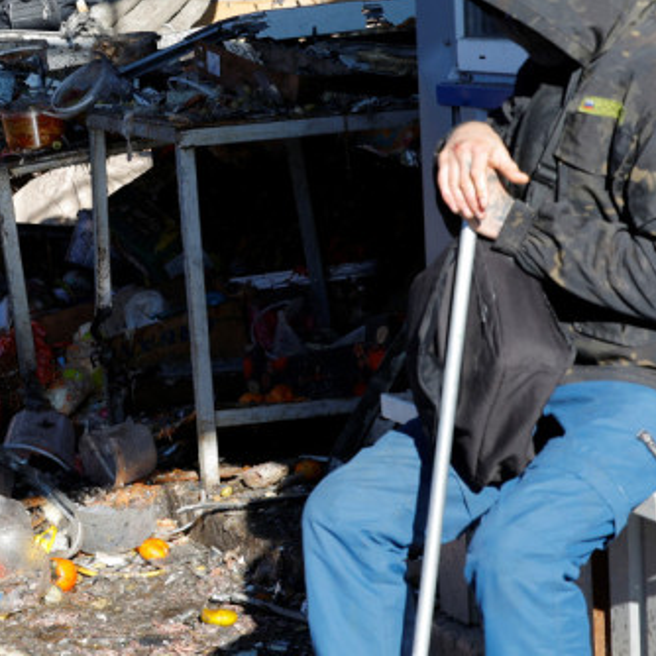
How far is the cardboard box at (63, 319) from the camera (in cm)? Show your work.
Edge pixels: (33, 322), (93, 306)
Physical span ≈ 24.5 cm
Span in pixels = √((93 − 33)² + (322 − 306)²) = 62 px
Focal length ≈ 1620 px
Distance from the camera = focal length × physical span ÷ span in pixels = 1620 × 24.5 ÷ 62 = 640.2 cm
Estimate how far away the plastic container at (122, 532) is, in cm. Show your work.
Edge pixels: (76, 515), (157, 515)
Physical span ≈ 25.7 cm
Span in pixels = 157 − 76 = 81 px
Distance from the camera = focal length × physical span ÷ span in pixels = 1620 × 25.7 ÷ 81 = 514.0 cm
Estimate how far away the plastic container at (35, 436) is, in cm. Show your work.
Edge pixels: (3, 441), (76, 441)
Physical span ≈ 26.1 cm
Span in pixels = 76 − 3 = 73 px
Distance from the camera = focal length × physical span ÷ span in pixels = 1620 × 26.1 ÷ 73 = 579.2 cm
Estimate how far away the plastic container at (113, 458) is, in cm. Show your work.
Edge pixels: (77, 455), (157, 455)
Physical span ≈ 27.2 cm
Span in pixels = 157 − 77 = 80 px
Distance from the camera = focal length × physical span ÷ span in pixels = 1620 × 27.2 ÷ 80 = 550.8 cm
